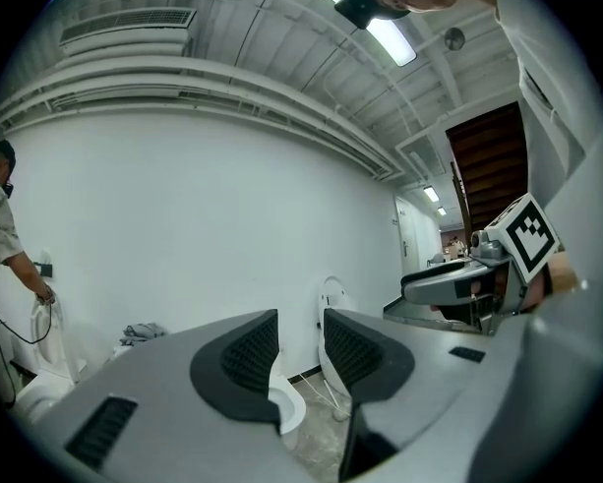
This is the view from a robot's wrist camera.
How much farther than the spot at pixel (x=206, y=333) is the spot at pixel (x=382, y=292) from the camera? Roughly 6.3 feet.
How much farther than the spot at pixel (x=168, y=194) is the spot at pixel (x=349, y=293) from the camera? Roughly 2.1 feet.
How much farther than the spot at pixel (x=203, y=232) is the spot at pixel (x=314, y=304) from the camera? Roughly 1.3 feet.
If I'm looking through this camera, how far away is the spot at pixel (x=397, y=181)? It's about 9.3 feet away.
